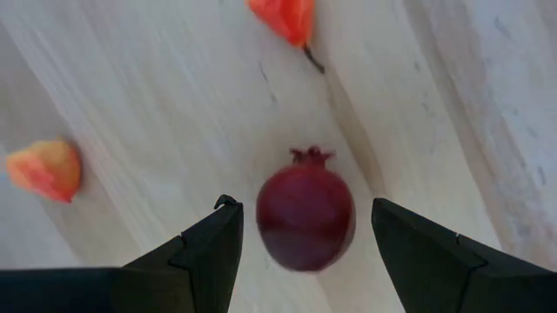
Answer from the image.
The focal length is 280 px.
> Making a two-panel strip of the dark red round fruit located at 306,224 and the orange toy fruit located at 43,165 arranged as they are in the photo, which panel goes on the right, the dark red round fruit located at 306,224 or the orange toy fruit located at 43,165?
the dark red round fruit
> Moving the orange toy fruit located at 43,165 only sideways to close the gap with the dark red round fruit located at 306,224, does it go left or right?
right
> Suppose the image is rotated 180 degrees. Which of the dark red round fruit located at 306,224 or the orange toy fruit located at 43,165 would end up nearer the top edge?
the dark red round fruit
